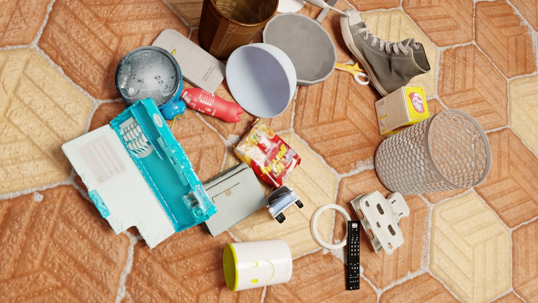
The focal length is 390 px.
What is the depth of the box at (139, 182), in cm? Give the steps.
Edges: (114, 117), (180, 231)
Real span ~ 22.5 cm
Span in the image = sqrt((180 - 114)**2 + (231 - 117)**2) = 132 px
Distance from the camera = focal length * real span / span in the image = 390 * 22.5 / 132 = 66.5 cm
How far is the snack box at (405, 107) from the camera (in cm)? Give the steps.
Edges: (377, 120), (425, 97)
Real span ~ 12.2 cm
Span in the image = sqrt((425 - 377)**2 + (120 - 97)**2) = 53 px
Distance from the camera = focal length * real span / span in the image = 390 * 12.2 / 53 = 89.8 cm
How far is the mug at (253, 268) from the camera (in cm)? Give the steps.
Edges: (223, 265), (292, 265)
Real span ~ 12.5 cm
Span in the image = 292 - 223 = 69 px
Distance from the camera = focal length * real span / span in the image = 390 * 12.5 / 69 = 70.7 cm
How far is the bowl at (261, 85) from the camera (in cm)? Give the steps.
Edges: (260, 42), (260, 117)
Real span ~ 14.9 cm
Span in the image = 117 - 42 = 75 px
Distance from the camera = focal length * real span / span in the image = 390 * 14.9 / 75 = 77.5 cm
